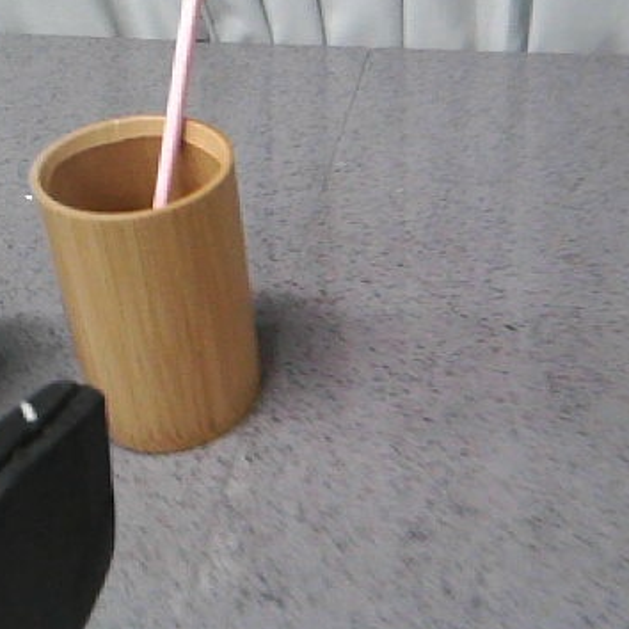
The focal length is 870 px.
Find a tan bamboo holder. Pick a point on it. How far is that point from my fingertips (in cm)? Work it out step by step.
Where the fingertips would meet: at (391, 438), depth ≈ 11.7 cm
Tan bamboo holder: at (151, 279), depth ≈ 34.6 cm
Forward = object depth - fingertip depth = 34.6 - 11.7 = 22.9 cm
Right of the fingertips ≈ -8.9 cm
Down from the fingertips ≈ 0.0 cm
Distance = sqrt(forward^2 + right^2 + down^2) = sqrt(22.9^2 + (-8.9)^2 + 0.0^2) = 24.6 cm
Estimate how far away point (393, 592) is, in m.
0.338
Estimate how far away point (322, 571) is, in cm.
34.7
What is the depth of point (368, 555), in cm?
35.2
